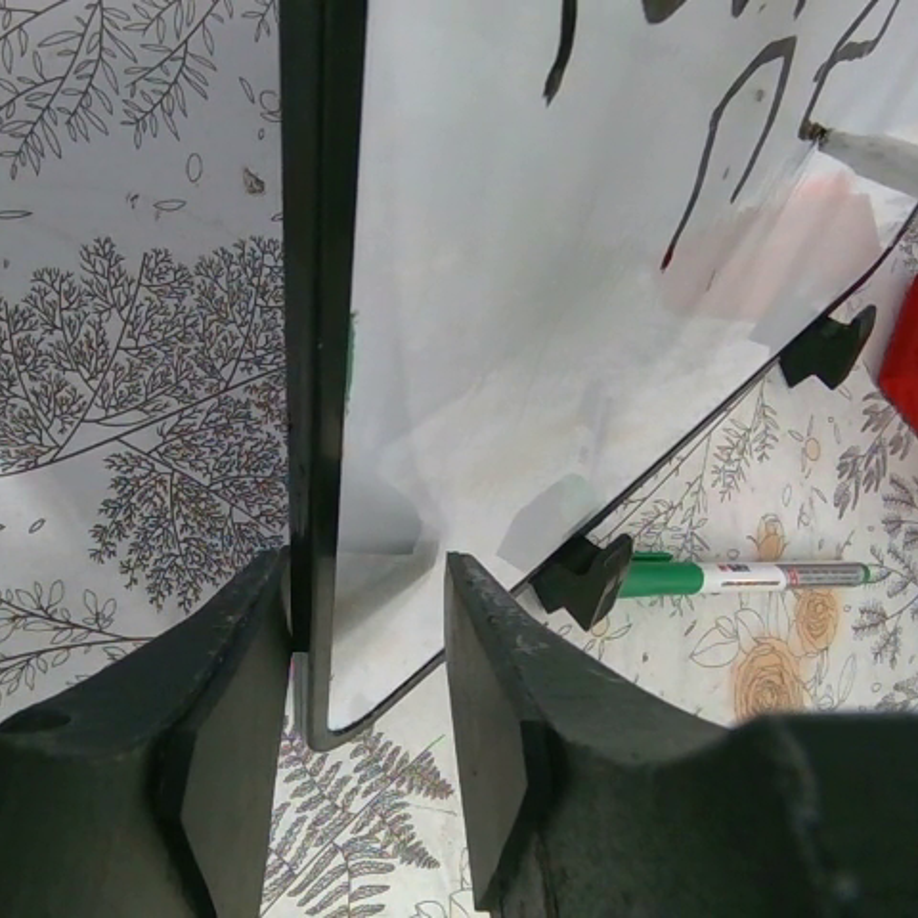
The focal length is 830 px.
How far left or right of the fingertips is the marker near column 658, row 574 in inches? Round it. Tell me briefly. Roughly 4 inches right for the marker near column 658, row 574.
How far from the camera would you say the marker near column 658, row 574 is in inches? Round it. Tell me briefly. Looks like 10 inches.
